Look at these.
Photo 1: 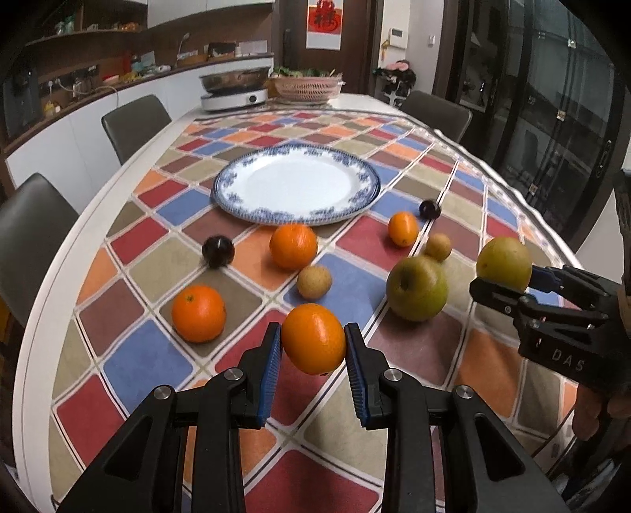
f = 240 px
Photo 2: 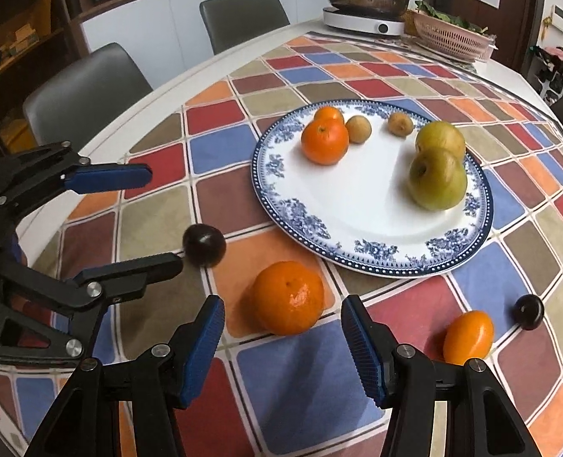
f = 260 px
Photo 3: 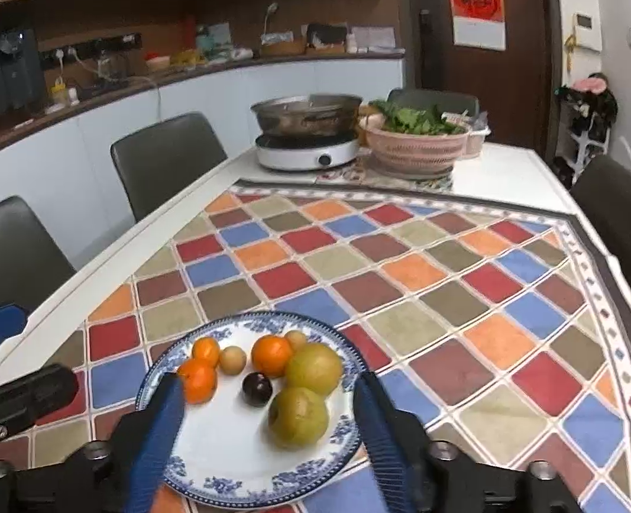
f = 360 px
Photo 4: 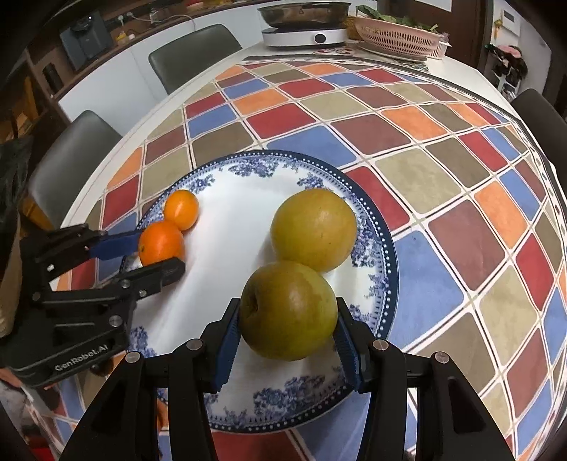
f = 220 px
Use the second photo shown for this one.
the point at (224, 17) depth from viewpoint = 59.6 cm
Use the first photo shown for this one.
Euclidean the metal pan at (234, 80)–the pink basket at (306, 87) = 23.6 cm
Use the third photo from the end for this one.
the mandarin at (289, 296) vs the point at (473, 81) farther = the point at (473, 81)
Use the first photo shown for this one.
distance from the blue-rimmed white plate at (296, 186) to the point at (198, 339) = 22.2 cm
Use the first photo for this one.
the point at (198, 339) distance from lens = 14.9 cm
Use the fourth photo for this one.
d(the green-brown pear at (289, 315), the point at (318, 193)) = 6.7 cm
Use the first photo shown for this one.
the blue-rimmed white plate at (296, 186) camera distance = 29.8 cm
